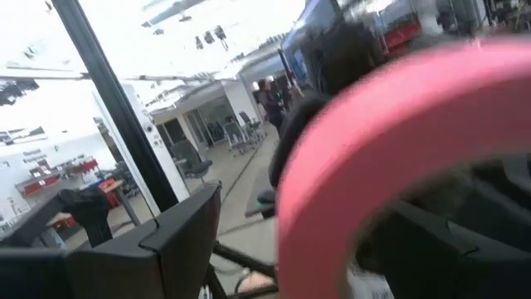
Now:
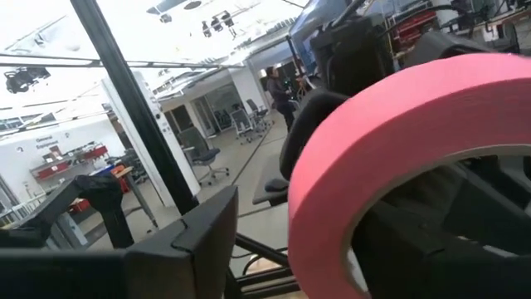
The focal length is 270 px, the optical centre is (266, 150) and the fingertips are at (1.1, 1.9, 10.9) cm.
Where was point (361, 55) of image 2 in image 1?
[353, 61]
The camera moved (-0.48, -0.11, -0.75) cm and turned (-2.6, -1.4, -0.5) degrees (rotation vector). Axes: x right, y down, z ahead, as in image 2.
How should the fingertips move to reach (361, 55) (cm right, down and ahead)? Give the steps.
In image 1: (353, 61)
Lens distortion: small
With the camera's turn undone = (353, 61) rotated by (2.6, 1.4, 0.5) degrees = (363, 47)
Shift in y = 47 - 55 = -8 px, too small to triangulate
Depth: about 22.3 cm
Right of the camera = (x - centre x) * depth / focal length = (361 - 266) * 22.3 / 270 = 7.8 cm
Down from the camera = (y - centre y) * depth / focal length = (55 - 150) * 22.3 / 270 = -7.8 cm
From the fingertips = (right, down, depth) - fingertips = (7.8, -7.8, 22.3) - (1.1, 1.9, 10.9) = (6.7, -9.7, 11.4) cm
If I closed now, would that point be between the fingertips? no
